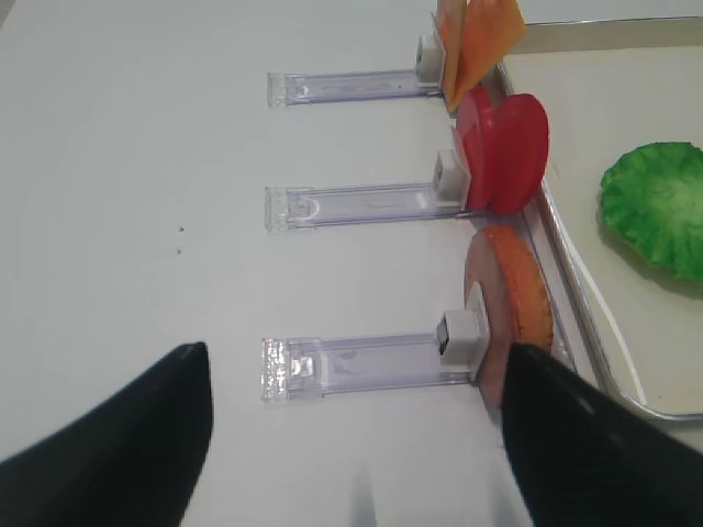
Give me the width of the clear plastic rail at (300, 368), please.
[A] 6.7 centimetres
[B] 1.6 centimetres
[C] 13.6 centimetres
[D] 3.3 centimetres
D
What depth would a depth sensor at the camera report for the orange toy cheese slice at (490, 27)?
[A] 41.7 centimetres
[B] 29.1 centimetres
A
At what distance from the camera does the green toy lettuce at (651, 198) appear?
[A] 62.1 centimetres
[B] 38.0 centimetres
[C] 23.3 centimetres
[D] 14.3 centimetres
B
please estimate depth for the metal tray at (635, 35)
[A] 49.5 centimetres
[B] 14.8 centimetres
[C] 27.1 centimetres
A
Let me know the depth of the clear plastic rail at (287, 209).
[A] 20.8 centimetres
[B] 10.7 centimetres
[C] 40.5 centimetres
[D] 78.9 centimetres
C
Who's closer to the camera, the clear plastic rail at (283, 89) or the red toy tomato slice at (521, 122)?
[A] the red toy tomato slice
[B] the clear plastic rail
A
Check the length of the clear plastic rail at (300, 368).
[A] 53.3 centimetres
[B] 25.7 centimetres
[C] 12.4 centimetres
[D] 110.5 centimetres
C
